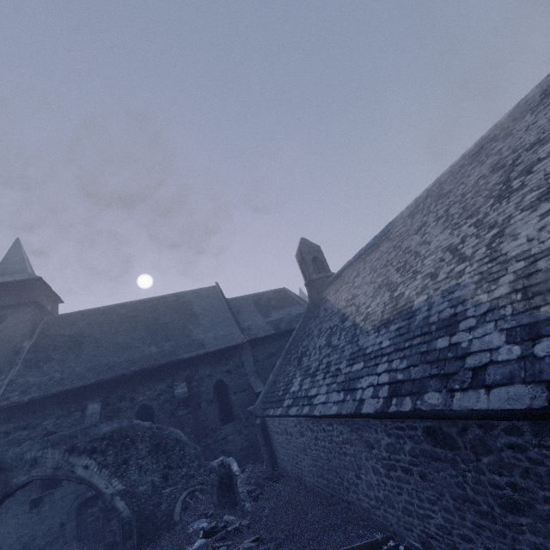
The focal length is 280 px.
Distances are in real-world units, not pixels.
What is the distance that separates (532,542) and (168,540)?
37.0 ft

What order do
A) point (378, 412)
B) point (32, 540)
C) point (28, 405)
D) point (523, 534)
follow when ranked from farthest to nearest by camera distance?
point (28, 405) → point (32, 540) → point (378, 412) → point (523, 534)

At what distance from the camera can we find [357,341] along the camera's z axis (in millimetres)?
8578

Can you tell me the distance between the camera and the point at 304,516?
8.19 meters

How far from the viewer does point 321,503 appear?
8.33 meters

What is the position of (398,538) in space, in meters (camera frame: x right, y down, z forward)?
(2.72, 5.80, 6.05)

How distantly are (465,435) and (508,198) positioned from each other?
4.87 m

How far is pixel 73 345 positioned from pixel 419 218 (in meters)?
20.5

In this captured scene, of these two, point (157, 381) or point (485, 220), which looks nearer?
point (485, 220)

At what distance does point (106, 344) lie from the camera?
17.6 metres

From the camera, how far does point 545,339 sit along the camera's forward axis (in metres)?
3.49

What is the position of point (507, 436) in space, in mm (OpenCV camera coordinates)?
(3086, 2150, 3650)

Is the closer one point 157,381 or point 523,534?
point 523,534

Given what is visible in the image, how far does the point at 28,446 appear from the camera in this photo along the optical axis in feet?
33.7

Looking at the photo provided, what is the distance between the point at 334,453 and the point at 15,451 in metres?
11.6

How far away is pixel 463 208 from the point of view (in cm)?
746

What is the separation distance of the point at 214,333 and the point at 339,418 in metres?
13.2

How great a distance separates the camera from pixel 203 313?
822 inches

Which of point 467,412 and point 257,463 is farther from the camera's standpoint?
point 257,463

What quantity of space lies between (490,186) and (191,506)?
16584 mm

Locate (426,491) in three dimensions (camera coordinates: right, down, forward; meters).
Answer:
(2.81, 4.00, 5.09)

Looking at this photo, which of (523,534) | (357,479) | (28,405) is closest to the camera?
(523,534)

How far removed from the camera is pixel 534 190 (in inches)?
209
